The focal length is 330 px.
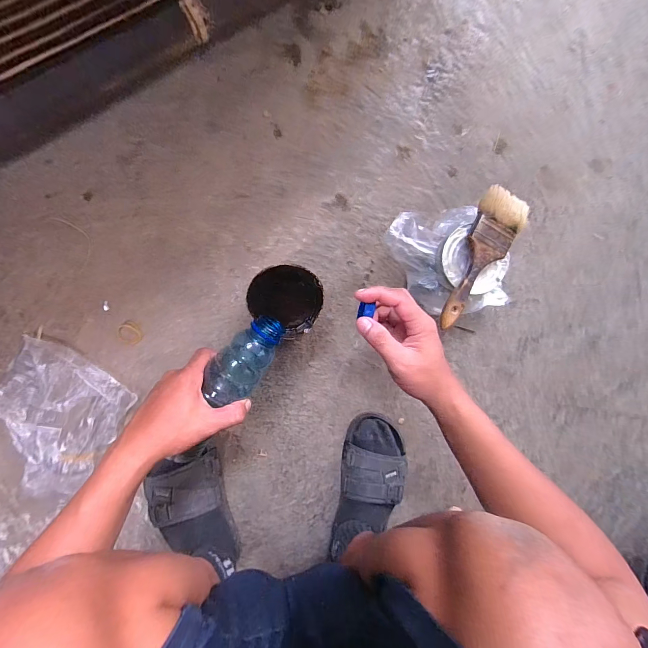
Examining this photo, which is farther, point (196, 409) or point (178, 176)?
point (178, 176)

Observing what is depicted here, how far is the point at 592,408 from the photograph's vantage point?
0.640m

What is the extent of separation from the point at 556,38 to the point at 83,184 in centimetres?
83.9

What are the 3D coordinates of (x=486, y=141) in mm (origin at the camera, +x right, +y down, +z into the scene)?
(288, -323, 575)

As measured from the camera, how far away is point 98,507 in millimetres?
307

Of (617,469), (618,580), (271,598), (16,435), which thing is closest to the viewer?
(618,580)

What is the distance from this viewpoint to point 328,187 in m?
0.547

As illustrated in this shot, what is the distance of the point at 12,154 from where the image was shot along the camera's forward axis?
0.473 metres

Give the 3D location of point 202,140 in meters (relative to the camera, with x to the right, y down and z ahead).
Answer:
(-0.193, -0.291, 0.515)

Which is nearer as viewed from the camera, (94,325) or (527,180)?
(94,325)

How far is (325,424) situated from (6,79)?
0.628 m

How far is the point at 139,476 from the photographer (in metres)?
0.328

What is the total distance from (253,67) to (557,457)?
0.881 meters

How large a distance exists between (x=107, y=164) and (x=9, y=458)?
48.0cm

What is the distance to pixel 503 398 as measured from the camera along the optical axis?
2.012 feet

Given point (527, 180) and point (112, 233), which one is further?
point (527, 180)

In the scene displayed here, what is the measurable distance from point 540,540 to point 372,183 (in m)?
0.517

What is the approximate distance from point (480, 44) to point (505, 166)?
0.206 metres

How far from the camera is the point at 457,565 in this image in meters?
0.201

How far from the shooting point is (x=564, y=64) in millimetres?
581

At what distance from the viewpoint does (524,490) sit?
0.319m

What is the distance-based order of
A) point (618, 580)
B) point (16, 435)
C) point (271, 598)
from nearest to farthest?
point (618, 580) < point (271, 598) < point (16, 435)

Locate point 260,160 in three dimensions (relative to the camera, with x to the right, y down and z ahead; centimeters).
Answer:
(-10.4, -26.6, 53.0)
